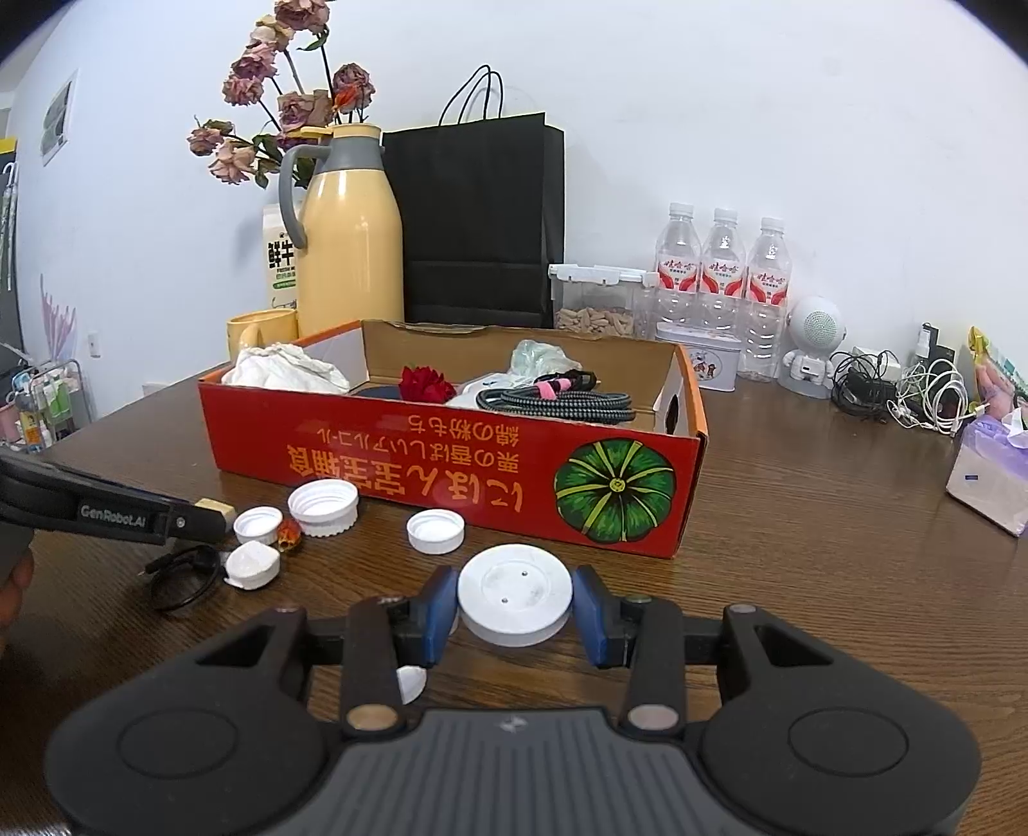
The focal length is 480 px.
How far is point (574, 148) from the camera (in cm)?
57.9
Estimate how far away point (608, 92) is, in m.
0.524
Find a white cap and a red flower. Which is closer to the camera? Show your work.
White cap: pixel (437, 529), depth ≈ 25.2 cm
Red flower: pixel (423, 384), depth ≈ 34.0 cm
Depths: 25.2 < 34.0
Closer: white cap
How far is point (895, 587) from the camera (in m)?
0.210
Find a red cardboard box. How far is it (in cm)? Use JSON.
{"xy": [601, 486], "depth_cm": 23.2}
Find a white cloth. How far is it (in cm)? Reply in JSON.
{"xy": [276, 367], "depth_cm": 32.6}
